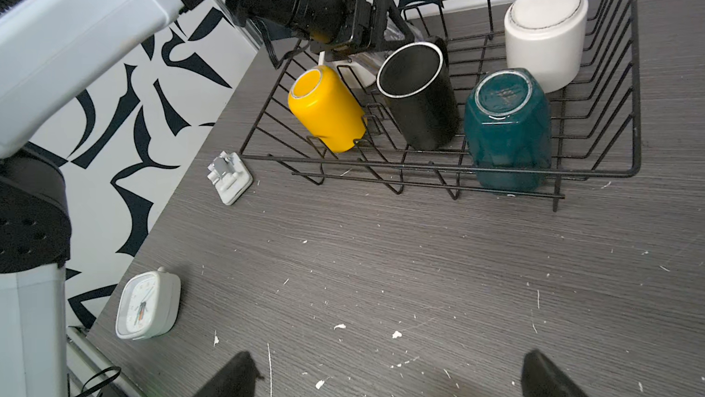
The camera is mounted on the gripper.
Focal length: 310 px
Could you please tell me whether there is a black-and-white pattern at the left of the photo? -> Yes, there is a black-and-white pattern on the left side.
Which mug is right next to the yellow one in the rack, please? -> The black mug
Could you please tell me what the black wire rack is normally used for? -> It is normally used for holding dishes such as cups while they drain and dry.
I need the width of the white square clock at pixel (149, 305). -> 0.102 m
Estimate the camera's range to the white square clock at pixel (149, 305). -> 0.483 m
